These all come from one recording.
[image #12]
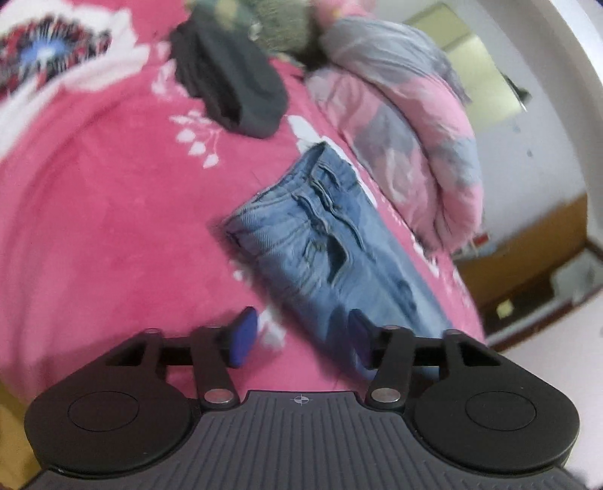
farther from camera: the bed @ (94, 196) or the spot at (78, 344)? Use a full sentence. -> Between the bed @ (94, 196) and the spot at (78, 344), the greater distance from the camera belongs to the bed @ (94, 196).
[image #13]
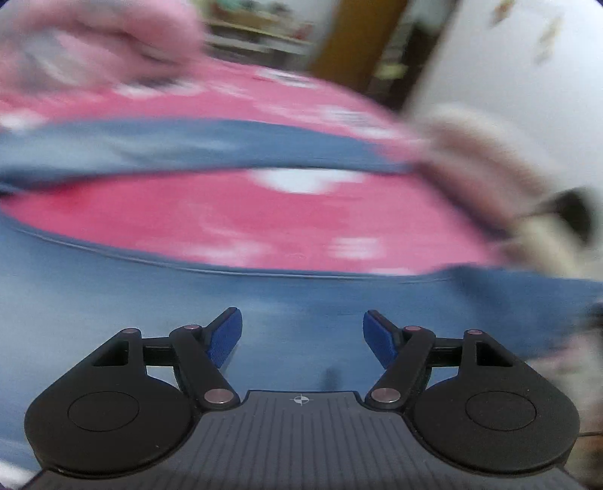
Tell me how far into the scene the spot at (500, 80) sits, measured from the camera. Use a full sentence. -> Measured from the camera, the spot at (500, 80) is 113.1 cm away.
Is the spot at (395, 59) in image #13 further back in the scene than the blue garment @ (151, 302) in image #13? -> yes
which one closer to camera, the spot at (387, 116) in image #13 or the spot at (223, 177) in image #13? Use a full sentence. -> Of the spot at (387, 116) in image #13 and the spot at (223, 177) in image #13, the one in front from the camera's view is the spot at (223, 177) in image #13.
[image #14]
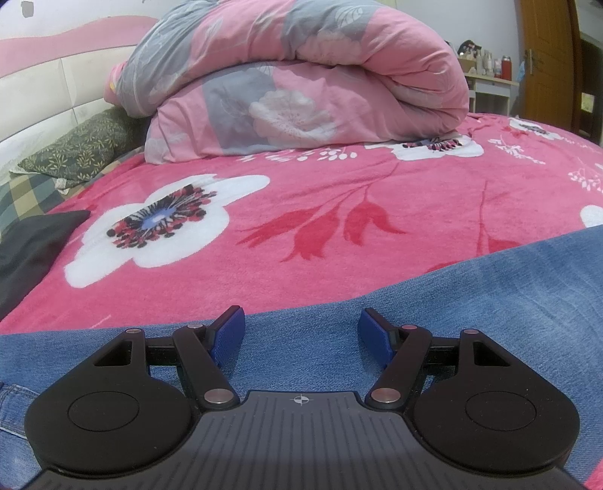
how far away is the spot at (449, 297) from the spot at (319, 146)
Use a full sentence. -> The segment joining the spot at (319, 146) and the spot at (449, 297) has a length of 37.0 cm.
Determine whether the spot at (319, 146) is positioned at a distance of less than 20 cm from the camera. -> no
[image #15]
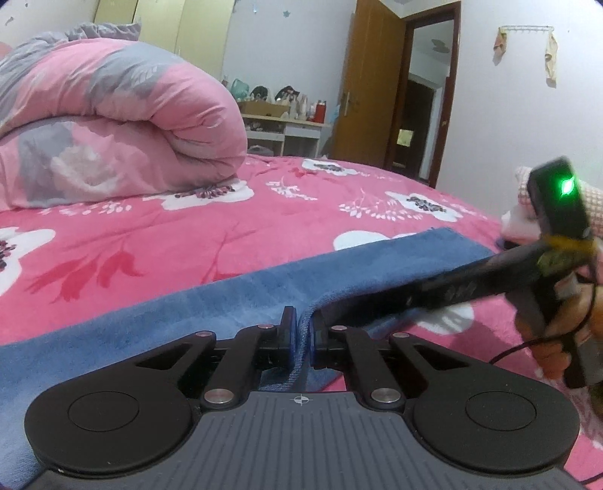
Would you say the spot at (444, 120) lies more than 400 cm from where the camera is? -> no
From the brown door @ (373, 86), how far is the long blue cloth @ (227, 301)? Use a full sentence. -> Taking depth into account, the brown door @ (373, 86) and the long blue cloth @ (227, 301) are 238.6 cm apart.
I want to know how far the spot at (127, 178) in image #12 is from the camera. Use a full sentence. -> In camera coordinates, the spot at (127, 178) in image #12 has a depth of 13.7 cm.
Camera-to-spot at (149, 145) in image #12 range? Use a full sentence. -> In camera coordinates, the spot at (149, 145) in image #12 has a depth of 15.7 cm.
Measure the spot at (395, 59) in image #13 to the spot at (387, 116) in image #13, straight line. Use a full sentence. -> The estimated distance from the spot at (387, 116) in image #13 to the spot at (395, 59) in image #13 is 214.4 cm.
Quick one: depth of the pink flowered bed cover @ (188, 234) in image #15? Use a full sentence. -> The pink flowered bed cover @ (188, 234) in image #15 appears at a camera distance of 35.2 cm.
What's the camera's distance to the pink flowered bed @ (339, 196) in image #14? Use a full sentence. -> The distance from the camera to the pink flowered bed @ (339, 196) in image #14 is 29.7 cm.
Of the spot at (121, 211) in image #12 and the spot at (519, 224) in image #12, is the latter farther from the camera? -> yes
